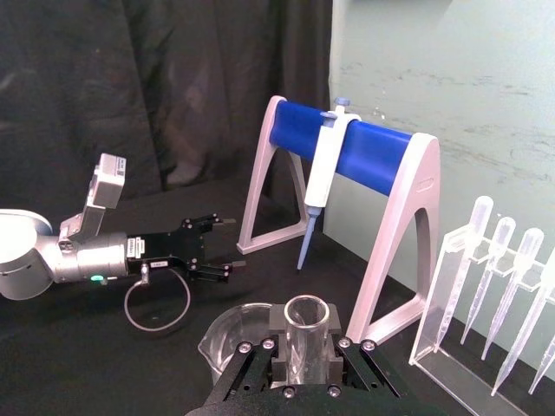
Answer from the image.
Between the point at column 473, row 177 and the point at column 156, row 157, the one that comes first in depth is the point at column 473, row 177.
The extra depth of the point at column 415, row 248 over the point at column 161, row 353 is 43.3 cm.
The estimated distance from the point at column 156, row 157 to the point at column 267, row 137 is 37.8 cm.
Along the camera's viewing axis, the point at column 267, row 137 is 56.4 cm out.
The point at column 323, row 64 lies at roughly 89.0 cm from the camera.
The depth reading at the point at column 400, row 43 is 75.0 cm.
